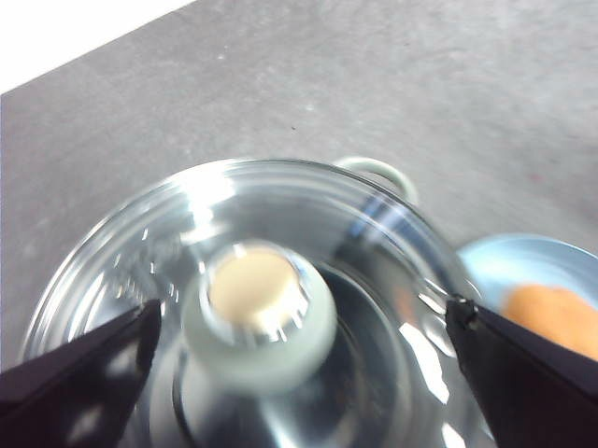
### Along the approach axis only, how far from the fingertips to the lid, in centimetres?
Approximately 5.0 cm.

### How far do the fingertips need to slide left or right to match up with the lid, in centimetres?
My estimate is 0.2 cm to the left.

